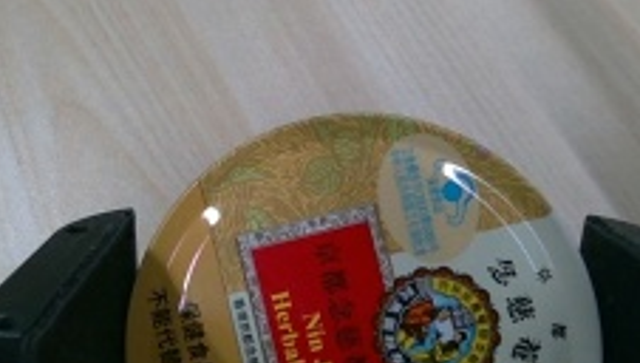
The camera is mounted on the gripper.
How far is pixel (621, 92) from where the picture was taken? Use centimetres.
14.8 centimetres.
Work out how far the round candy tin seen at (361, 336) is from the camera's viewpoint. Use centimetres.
7.5 centimetres.
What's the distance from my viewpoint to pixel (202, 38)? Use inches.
6.0 inches.
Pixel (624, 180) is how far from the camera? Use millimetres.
142 millimetres.
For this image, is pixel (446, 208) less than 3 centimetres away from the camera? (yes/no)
No.
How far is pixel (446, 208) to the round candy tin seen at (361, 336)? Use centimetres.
1.9 centimetres.
